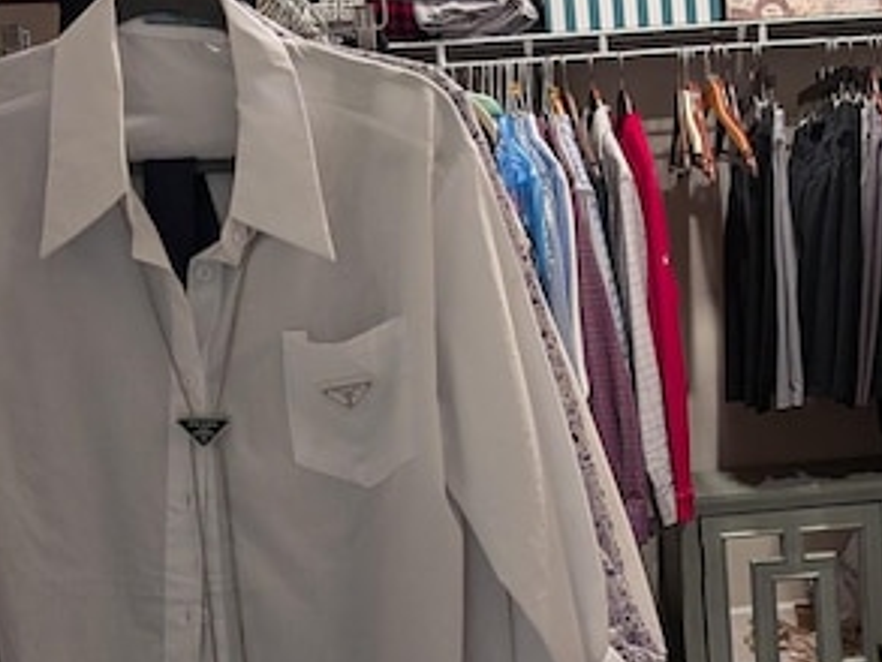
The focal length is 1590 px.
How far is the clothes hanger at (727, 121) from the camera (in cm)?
353.4
